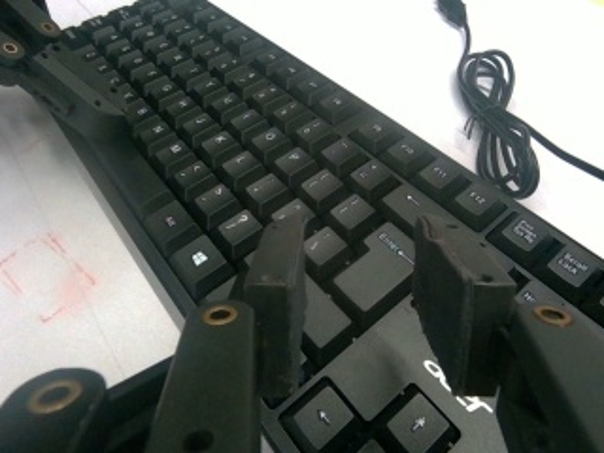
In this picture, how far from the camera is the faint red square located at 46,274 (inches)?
Approximately 7.1 inches.
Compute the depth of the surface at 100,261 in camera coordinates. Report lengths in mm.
Approximately 183 millimetres.
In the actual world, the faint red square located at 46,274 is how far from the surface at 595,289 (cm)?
Best guess: 21.5 centimetres.
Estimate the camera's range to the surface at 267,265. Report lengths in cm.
Depth: 7.8 centimetres.
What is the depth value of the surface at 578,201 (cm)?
18.6 centimetres.
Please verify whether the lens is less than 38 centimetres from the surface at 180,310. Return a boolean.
True
